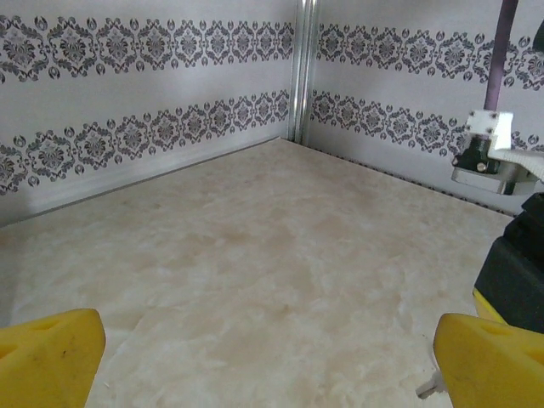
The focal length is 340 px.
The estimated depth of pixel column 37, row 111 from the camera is 16.7 in.
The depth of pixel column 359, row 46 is 25.6 in.
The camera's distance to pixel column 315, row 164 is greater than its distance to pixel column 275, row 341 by 14.0 in.
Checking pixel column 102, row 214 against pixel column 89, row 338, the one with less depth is pixel column 89, row 338.
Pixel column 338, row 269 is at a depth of 15.0 in.
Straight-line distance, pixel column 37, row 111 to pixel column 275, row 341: 16.1 in.
